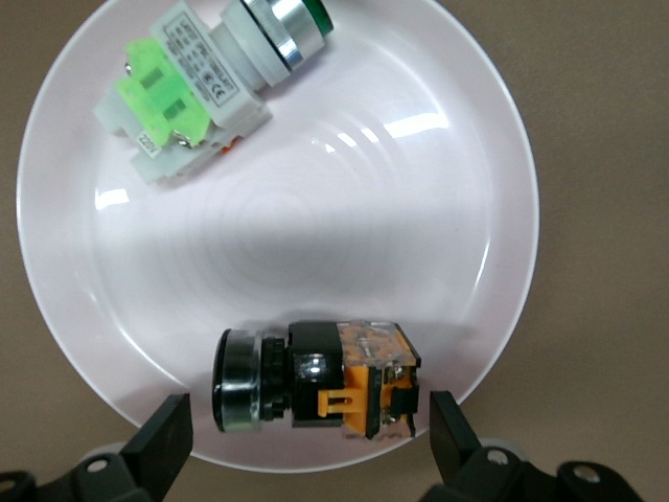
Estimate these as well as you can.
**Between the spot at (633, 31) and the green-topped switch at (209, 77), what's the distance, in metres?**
About 0.145 m

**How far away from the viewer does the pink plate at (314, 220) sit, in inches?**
About 6.2 in

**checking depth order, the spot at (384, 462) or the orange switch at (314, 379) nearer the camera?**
The orange switch at (314, 379)

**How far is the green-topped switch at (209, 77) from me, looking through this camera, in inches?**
About 4.9 in

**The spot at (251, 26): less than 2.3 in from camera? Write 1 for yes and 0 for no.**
0

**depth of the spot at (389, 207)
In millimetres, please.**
About 155 mm

